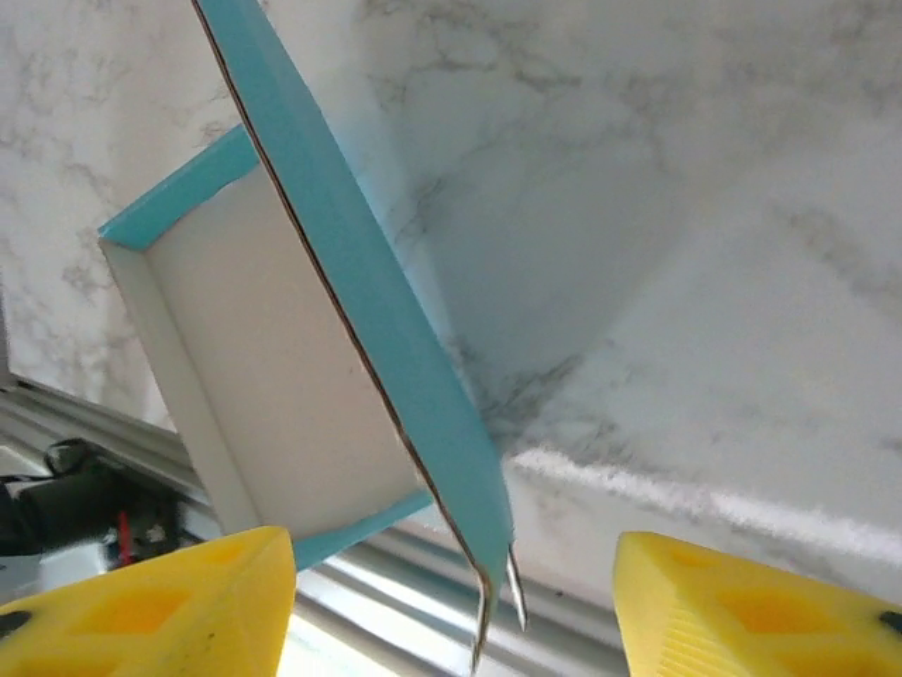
1. How far do I need to slide sideways to line up with the paper box seen at <324, 415>?
A) 66 mm right
B) 66 mm left
B) 66 mm left
2. Determine the axial distance between the fingertips and the paper box seen at <324, 415>.
A) 170 mm
B) 82 mm
A) 170 mm
